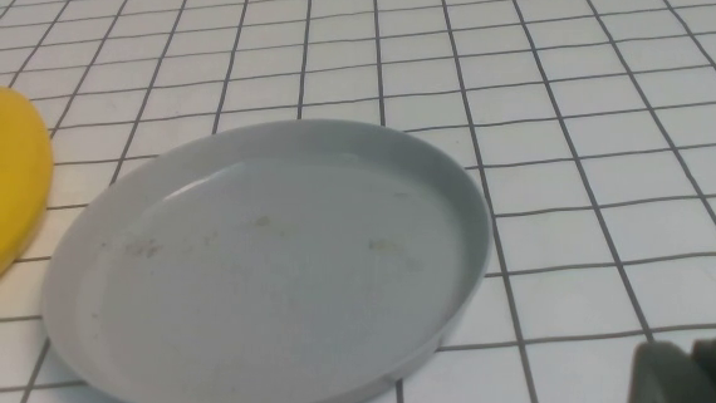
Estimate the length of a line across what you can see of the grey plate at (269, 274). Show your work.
Actual size ≈ 18.3 cm
Edges: (44, 320), (489, 231)
Size in pixels = √((489 - 44)² + (320 - 231)²) = 454 px
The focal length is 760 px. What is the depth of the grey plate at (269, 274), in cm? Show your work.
Distance from the camera = focal length · actual size / size in pixels = 760 · 18.3 / 454 = 30.6 cm
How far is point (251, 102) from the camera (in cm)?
45.5
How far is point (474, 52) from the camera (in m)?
0.476
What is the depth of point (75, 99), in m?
0.477
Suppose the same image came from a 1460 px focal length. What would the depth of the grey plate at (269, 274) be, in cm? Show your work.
Distance from the camera = focal length · actual size / size in pixels = 1460 · 18.3 / 454 = 58.9 cm
